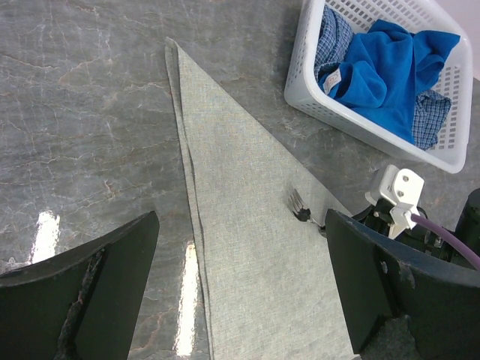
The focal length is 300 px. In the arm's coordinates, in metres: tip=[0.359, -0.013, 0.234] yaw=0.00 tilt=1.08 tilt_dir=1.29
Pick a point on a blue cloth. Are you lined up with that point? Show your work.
Blue cloth: pixel (392, 64)
Spot straight below the gripper: (157, 218)
Offset right in the picture ~ 0.330 m
Offset up in the picture ~ 0.235 m
Picture right, in the arm's axes = (cos(yaw), sin(yaw)) = (cos(0.00), sin(0.00)) = (1.000, 0.000)
Picture up, in the arm's axes = (-sin(yaw), cos(yaw)) = (0.000, 1.000)
Move = offset right * picture right + offset up * picture up = 0.330 * (1.000, 0.000) + 0.235 * (0.000, 1.000) = (0.330, 0.235) m
Goal = tip + move = (0.359, -0.013) + (0.330, 0.235) = (0.689, 0.222) m
Distance to move = sqrt(0.330**2 + 0.235**2) = 0.405 m
Lined up (within 0.02 m)? 0.405 >= 0.02, so no
